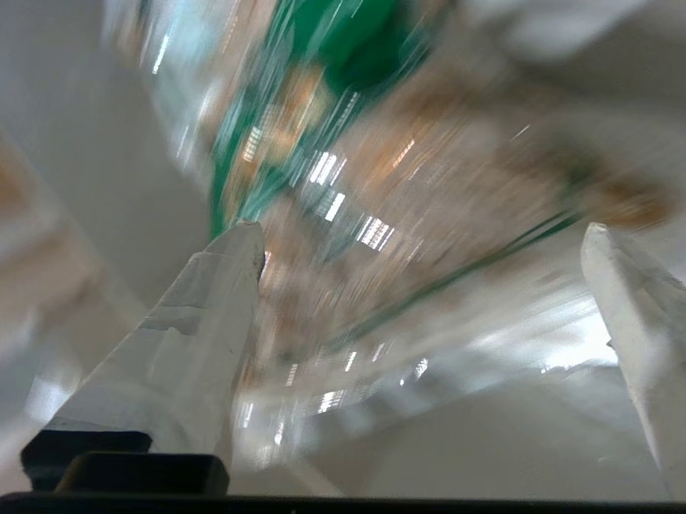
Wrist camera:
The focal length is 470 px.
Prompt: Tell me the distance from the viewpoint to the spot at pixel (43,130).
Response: 0.322m.

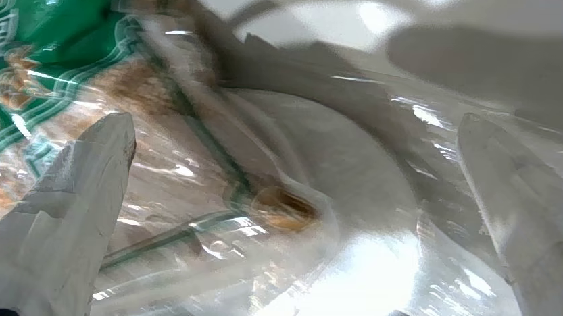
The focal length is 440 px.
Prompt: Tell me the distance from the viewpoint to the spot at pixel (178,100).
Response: 0.170m.

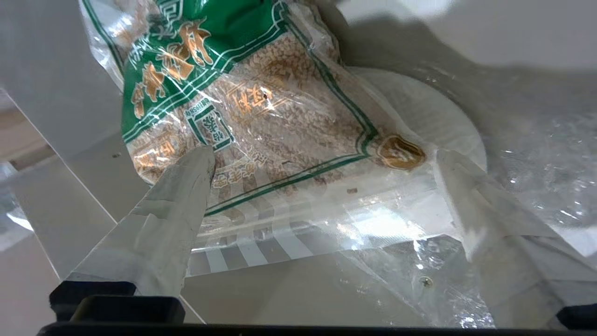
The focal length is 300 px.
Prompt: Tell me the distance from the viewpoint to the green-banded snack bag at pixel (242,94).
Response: 0.189m.

